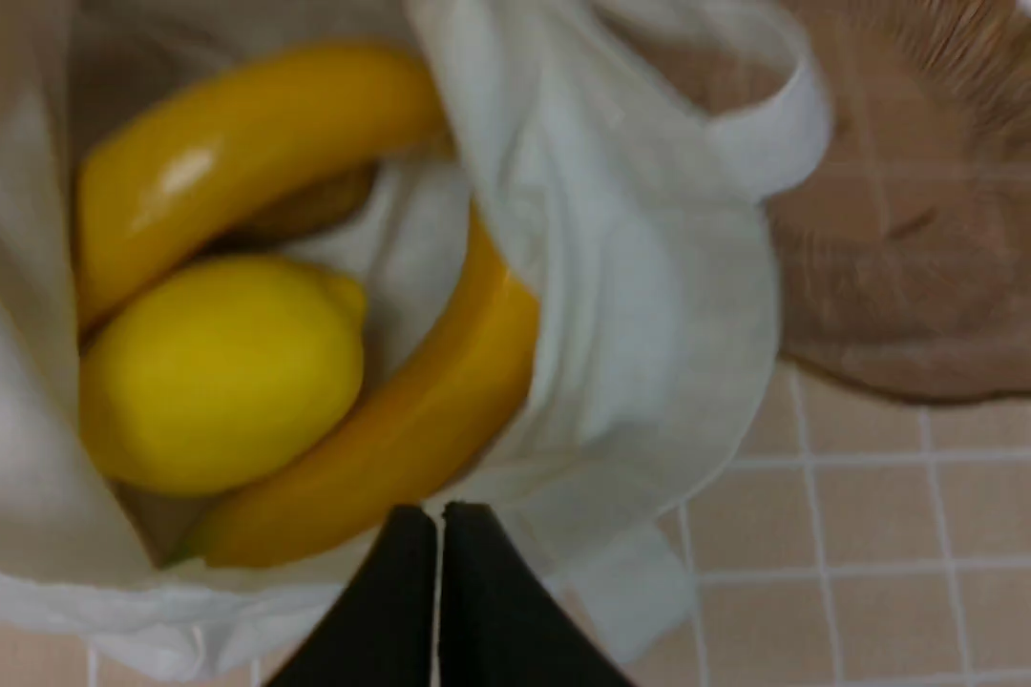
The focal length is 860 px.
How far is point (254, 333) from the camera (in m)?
0.220
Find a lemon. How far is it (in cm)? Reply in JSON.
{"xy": [220, 372], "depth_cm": 21.7}
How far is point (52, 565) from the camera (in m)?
0.173
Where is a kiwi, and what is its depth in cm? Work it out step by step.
Location: (310, 204)
Edge pixels: (226, 246), (372, 184)
Size in the image = √((372 − 226)² + (246 − 184)²) = 159 px
Physical size ≈ 5.6 cm
Distance from the camera = focal length × physical size / size in the image = 860 × 5.6 / 159 = 30.3 cm
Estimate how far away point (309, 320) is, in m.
0.227
